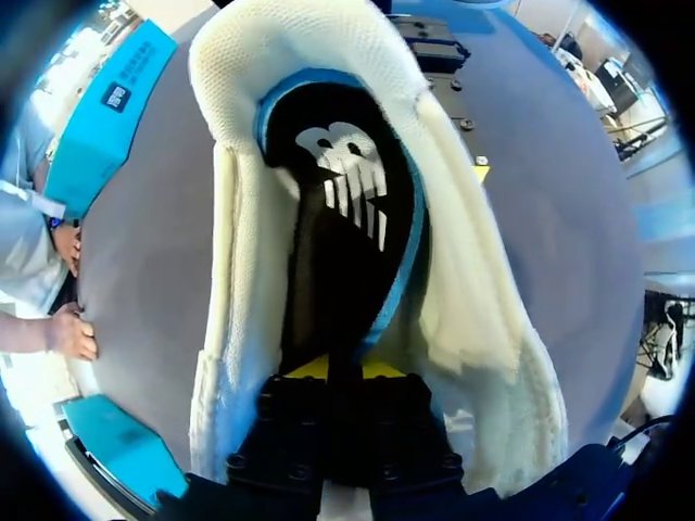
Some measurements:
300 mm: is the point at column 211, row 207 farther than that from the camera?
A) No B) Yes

A

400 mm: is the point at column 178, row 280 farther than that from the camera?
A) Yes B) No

B

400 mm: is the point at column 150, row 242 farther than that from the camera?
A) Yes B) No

B

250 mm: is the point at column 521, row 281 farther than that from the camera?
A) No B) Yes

A

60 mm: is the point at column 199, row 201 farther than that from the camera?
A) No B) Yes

B

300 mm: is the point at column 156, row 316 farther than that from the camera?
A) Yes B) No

B

